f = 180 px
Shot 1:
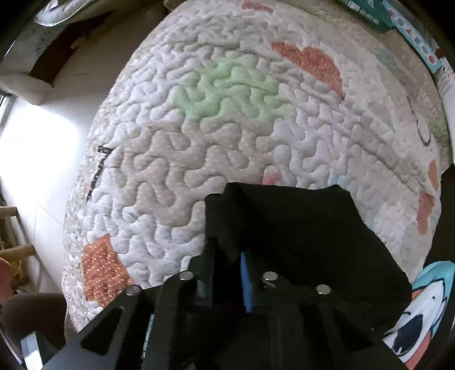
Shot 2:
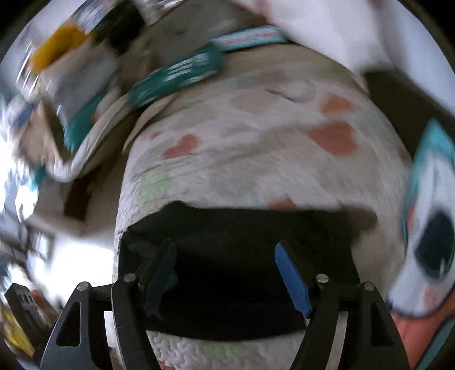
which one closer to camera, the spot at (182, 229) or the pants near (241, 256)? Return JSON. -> {"result": "pants near (241, 256)"}
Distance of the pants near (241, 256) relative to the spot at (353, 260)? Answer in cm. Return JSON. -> {"result_cm": 17.3}
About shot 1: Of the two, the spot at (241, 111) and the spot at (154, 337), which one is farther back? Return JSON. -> {"result": "spot at (241, 111)"}
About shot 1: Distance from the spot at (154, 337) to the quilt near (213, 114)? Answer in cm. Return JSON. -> {"result_cm": 14.7}
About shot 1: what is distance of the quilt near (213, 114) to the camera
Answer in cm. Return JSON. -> {"result_cm": 13.2}
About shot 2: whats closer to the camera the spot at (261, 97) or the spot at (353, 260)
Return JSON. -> {"result": "spot at (353, 260)"}
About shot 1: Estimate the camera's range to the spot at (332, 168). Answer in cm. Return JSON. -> {"result_cm": 14.8}
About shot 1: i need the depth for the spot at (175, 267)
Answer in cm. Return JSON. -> {"result_cm": 13.2}
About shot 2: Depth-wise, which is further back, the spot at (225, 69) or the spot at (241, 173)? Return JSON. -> {"result": "spot at (225, 69)"}
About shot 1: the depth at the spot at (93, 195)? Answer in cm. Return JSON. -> {"result_cm": 13.5}
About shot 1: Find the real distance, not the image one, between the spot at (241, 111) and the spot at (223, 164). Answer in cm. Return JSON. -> {"result_cm": 4.9}
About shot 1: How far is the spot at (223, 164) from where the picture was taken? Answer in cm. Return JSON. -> {"result_cm": 13.3}
